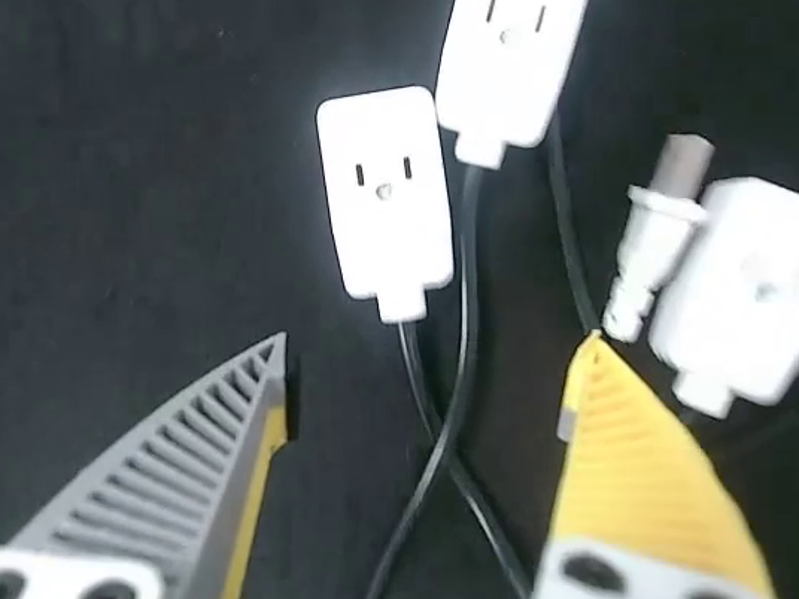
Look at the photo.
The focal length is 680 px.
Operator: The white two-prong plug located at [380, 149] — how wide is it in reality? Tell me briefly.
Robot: Close to 30 mm.
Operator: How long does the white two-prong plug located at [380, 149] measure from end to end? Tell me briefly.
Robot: My estimate is 58 mm.
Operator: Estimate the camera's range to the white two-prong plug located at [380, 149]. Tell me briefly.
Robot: About 169 mm from the camera.
